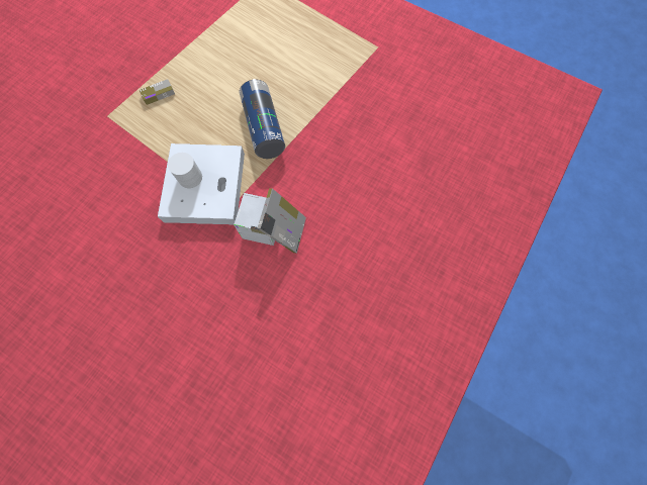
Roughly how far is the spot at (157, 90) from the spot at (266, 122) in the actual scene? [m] 0.234 m
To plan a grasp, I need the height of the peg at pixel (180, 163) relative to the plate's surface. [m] 0.045 m
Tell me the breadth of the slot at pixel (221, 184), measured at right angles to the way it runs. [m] 0.013 m
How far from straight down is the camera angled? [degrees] 18 deg
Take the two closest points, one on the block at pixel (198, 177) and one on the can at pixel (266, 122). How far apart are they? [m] 0.019 m
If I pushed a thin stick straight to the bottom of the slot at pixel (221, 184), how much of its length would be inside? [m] 0.022 m
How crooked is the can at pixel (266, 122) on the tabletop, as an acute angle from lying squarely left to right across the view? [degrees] 74 deg
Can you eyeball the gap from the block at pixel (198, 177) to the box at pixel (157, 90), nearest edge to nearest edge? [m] 0.118 m
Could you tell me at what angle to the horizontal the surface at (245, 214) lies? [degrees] 0 deg
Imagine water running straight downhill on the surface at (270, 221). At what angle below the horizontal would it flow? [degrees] 61 deg
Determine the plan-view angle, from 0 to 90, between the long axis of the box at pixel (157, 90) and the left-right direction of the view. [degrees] 27 deg
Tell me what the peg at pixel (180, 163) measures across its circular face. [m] 0.039 m
